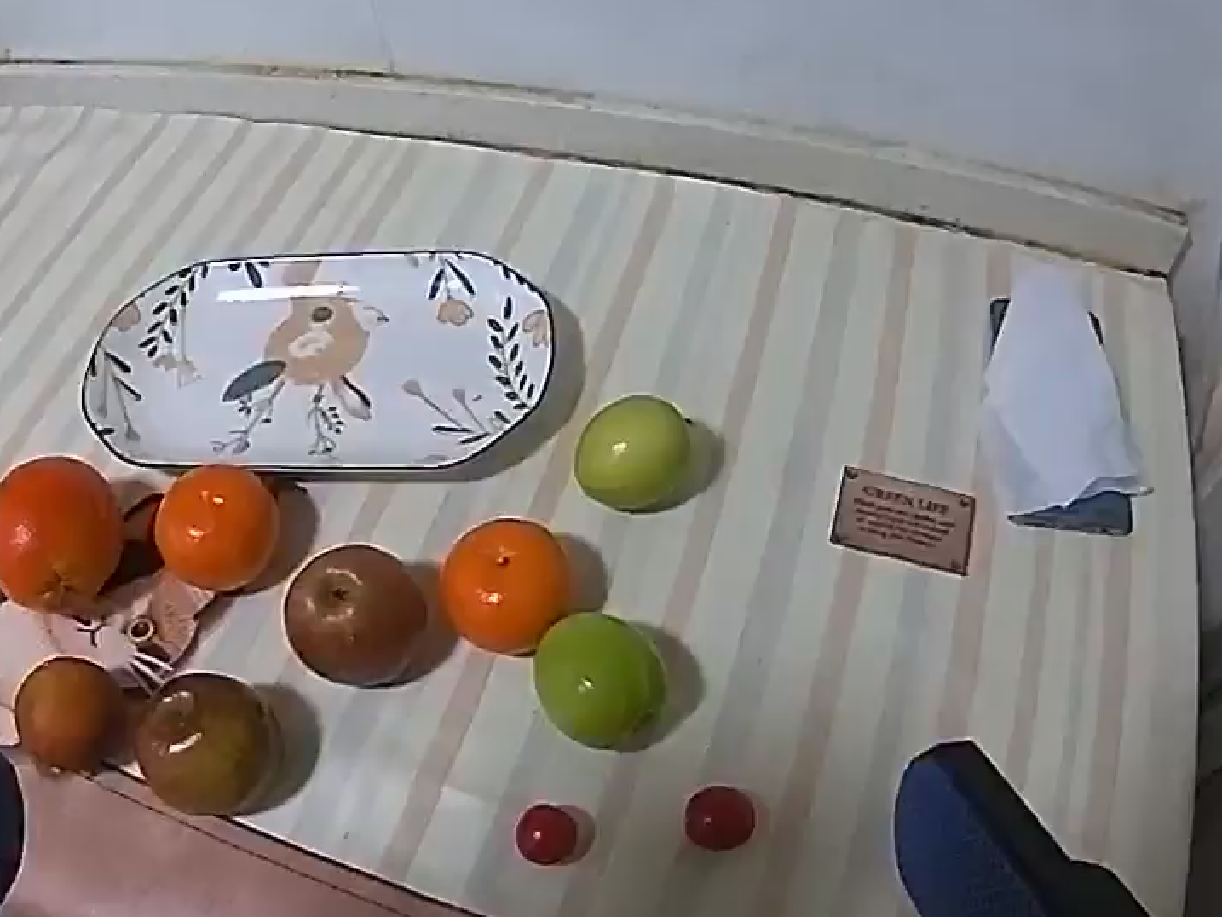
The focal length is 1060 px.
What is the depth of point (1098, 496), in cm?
48.4
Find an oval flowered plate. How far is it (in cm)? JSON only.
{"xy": [317, 363], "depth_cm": 60.6}
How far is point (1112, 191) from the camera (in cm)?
55.5
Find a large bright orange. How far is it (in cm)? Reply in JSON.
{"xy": [508, 571], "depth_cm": 46.7}
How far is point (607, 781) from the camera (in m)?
0.448
